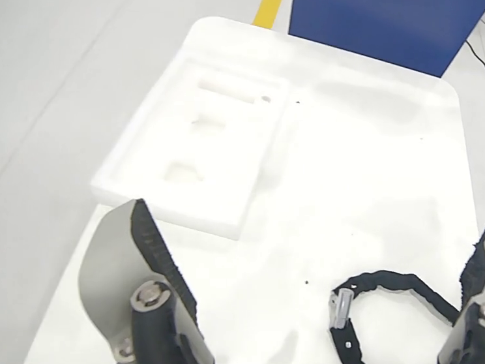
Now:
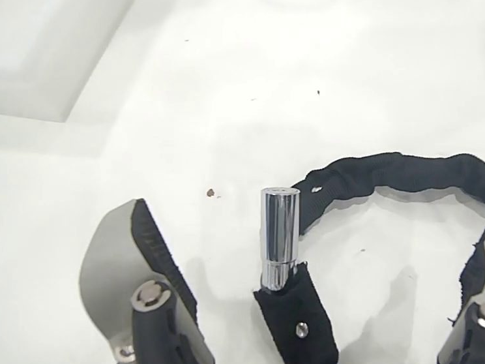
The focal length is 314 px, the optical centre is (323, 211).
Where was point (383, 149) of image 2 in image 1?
[379, 266]
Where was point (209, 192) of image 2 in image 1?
[307, 281]
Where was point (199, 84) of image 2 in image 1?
[299, 225]
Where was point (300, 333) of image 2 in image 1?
[348, 344]
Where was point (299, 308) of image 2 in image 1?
[348, 335]
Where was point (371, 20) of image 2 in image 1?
[377, 194]
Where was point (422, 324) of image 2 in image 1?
[391, 345]
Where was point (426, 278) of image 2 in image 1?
[394, 326]
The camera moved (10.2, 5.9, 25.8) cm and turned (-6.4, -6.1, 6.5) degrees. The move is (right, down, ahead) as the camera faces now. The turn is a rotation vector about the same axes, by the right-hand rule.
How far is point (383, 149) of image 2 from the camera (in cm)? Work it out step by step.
Same point in image 1: (379, 266)
Lens distortion: small
Corrected for the turn = (379, 266) rotated by (6.4, 6.1, -6.5) degrees = (417, 223)
Disparity in y = 223 - 149 = 74 px
Pixels from centre = 223 - 211 = 12 px
Depth = (focal length * move down - pixels from centre * move ahead) / disparity = (314 * 5.9 - 12 * 25.8) / 74 = (1852.6 - 309.6) / 74 = 1543 / 74 = 20.9 cm
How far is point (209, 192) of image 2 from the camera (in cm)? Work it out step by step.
Same point in image 1: (307, 281)
Lens distortion: small
Corrected for the turn = (307, 281) rotated by (6.4, 6.1, -6.5) degrees = (346, 244)
Disparity in x = 346 - 209 = 137 px
Pixels from centre = 346 - 323 = 23 px
Depth = (focal length * move right - pixels from centre * move ahead) / disparity = (314 * 10.2 - 23 * 25.8) / 137 = (3202.8 - 593.4) / 137 = 2609.4 / 137 = 19.0 cm
